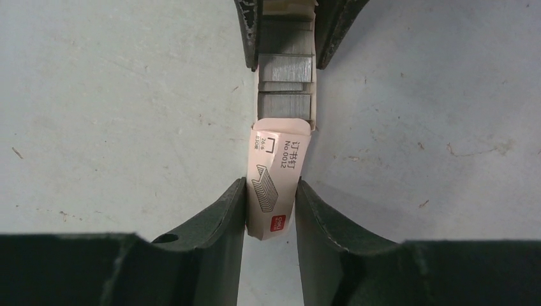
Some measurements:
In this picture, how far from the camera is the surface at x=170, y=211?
~15.5 centimeters
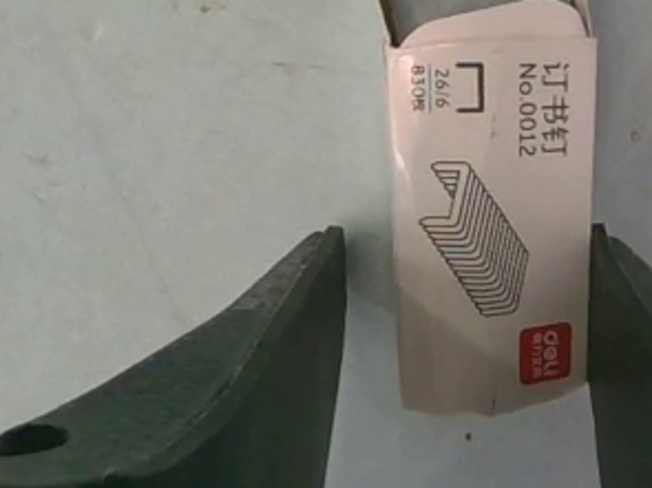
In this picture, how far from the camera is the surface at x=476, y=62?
~12.6 centimeters
